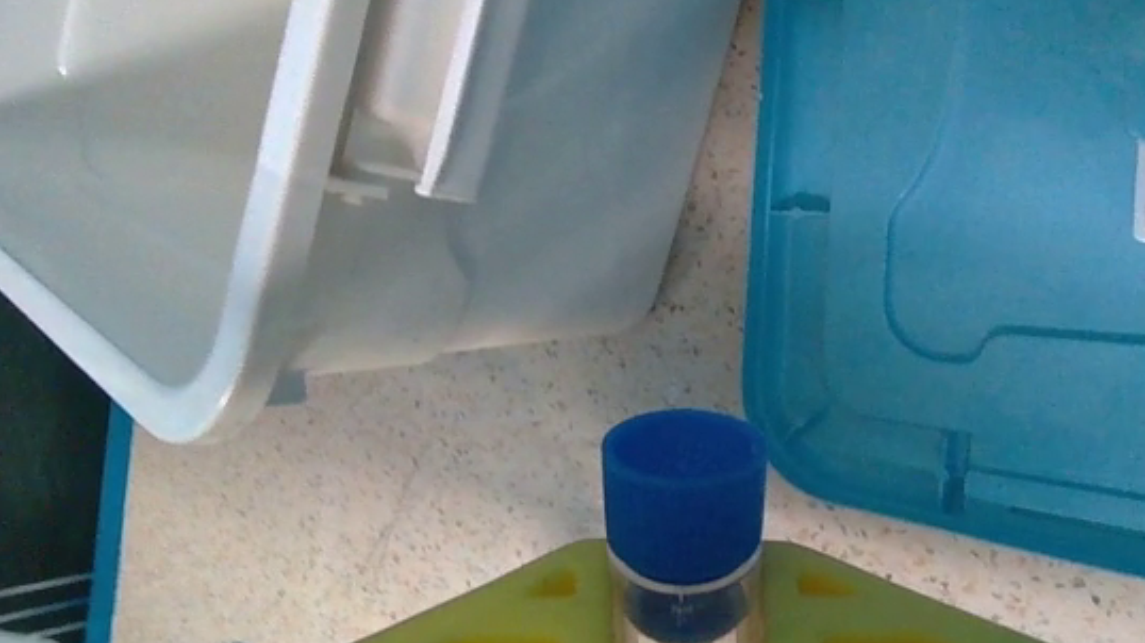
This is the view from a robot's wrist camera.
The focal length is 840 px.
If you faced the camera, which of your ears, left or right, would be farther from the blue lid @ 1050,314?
right
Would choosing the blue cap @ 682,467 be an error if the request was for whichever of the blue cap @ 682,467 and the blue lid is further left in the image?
no
